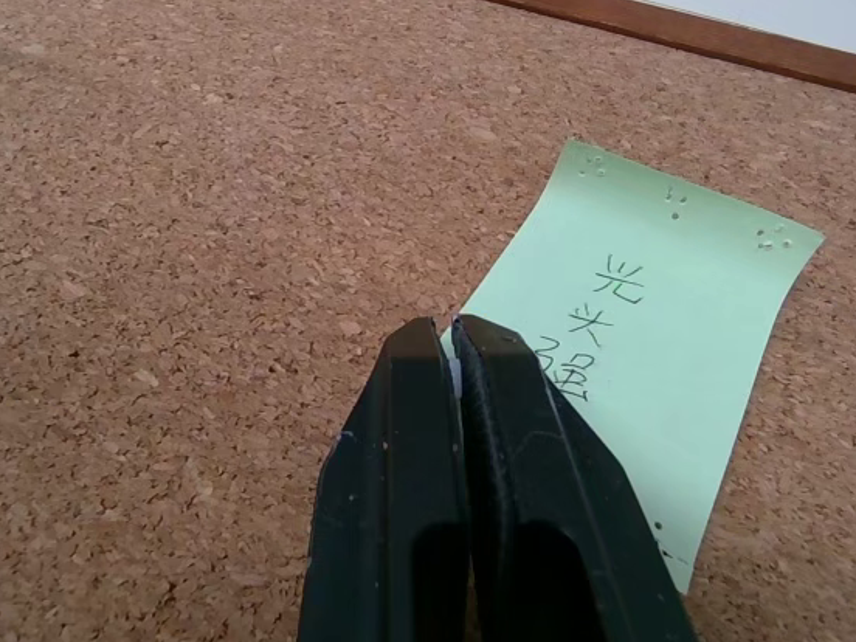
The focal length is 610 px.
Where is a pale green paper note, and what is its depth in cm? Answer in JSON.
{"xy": [667, 273], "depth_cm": 12.1}
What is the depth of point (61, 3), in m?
0.173
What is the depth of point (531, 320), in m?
0.113
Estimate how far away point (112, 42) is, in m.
0.162
